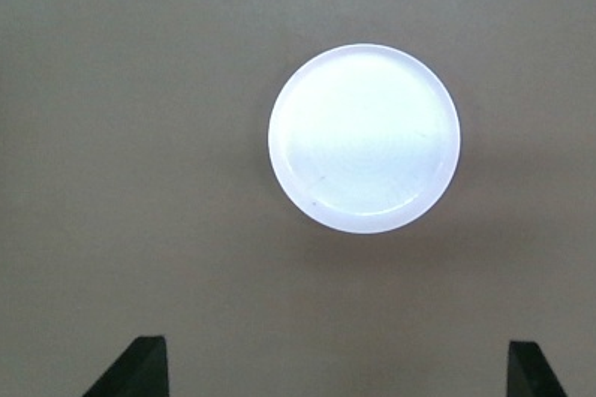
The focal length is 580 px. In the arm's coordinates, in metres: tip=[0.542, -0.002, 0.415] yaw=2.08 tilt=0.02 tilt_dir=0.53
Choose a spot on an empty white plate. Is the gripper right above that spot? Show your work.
Empty white plate: pixel (363, 141)
Spot straight below the gripper: (366, 148)
Error right in the image ≈ -0.003 m
Error up in the image ≈ 0.007 m
Image right, in the arm's axes = (cos(yaw), sin(yaw)) = (cos(2.08), sin(2.08)) = (-0.487, 0.873)
Image up, in the arm's axes = (-sin(yaw), cos(yaw)) = (-0.873, -0.487)
Move = error right · image right + error up · image up = -0.003 · (-0.487, 0.873) + 0.007 · (-0.873, -0.487) = (-0.005, -0.006) m
New position = tip + move = (0.542, -0.002) + (-0.005, -0.006) = (0.537, -0.008) m
Length of the move = √((-0.005)² + (-0.006)²) = 0.008 m
Lined up (within 0.02 m)? 0.008 < 0.02, so yes
